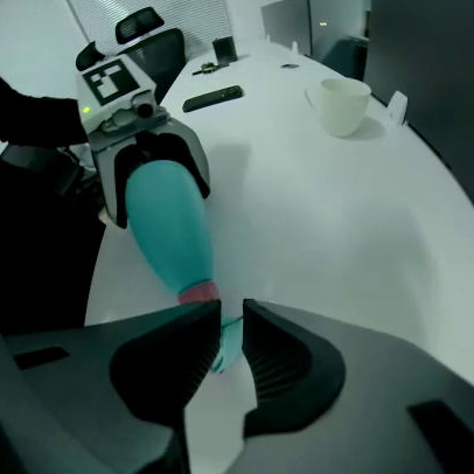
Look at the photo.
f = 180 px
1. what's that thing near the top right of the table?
it's a white mug.
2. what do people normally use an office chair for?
sitting at a desk
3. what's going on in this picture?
two grippers are holding a teal object with a pinkish band over a white table, with a few other things further back.
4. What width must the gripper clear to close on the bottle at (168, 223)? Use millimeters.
76 mm
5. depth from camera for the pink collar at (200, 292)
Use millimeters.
150 mm
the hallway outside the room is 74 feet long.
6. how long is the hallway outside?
74 feet
